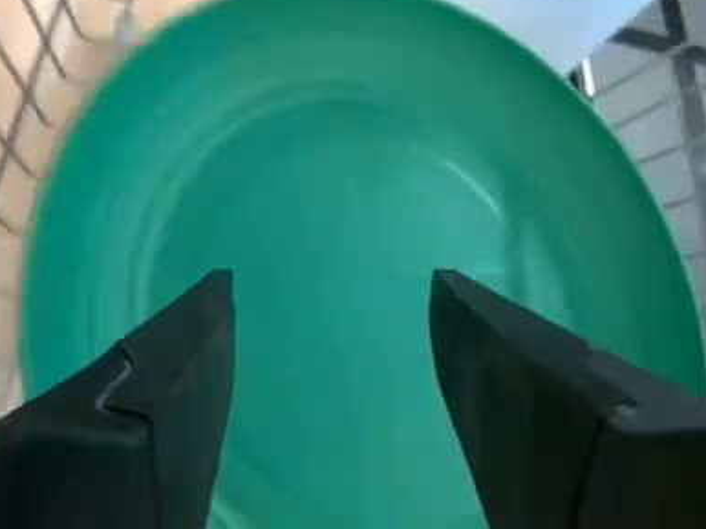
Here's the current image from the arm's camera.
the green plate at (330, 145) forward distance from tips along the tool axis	12.6cm
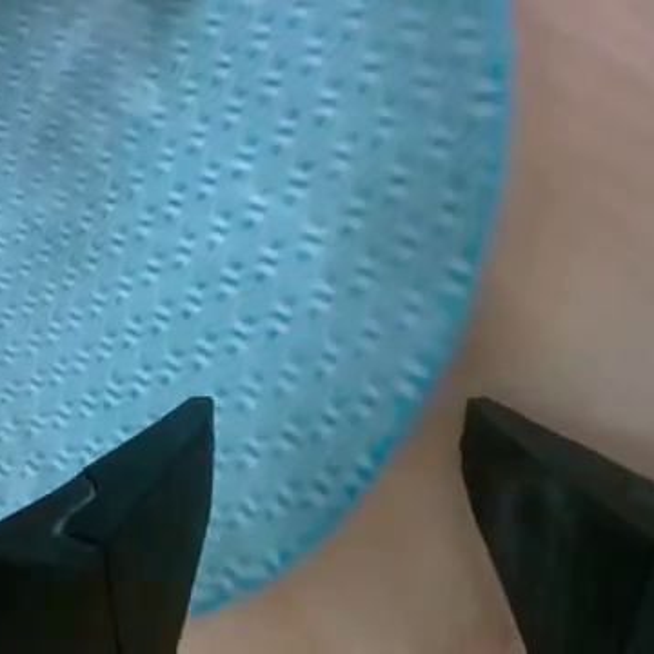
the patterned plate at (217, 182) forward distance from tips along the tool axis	6.0cm
